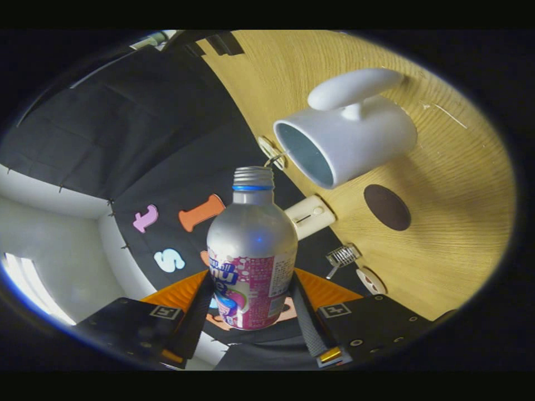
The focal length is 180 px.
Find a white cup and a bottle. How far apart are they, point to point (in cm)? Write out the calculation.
White cup: at (353, 131), depth ≈ 8.3 cm
Bottle: at (252, 240), depth ≈ 10.0 cm
Offset in the image plane ≈ 9.3 cm
Depth offset = 10.0 - 8.3 = 1.7 cm
Straight-line distance = sqrt(offset in the image plane^2 + depth offset^2) = sqrt(9.3^2 + 1.7^2) = 9.5 cm
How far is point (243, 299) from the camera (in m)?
0.108
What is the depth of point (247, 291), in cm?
10.6
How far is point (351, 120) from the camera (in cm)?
8.2
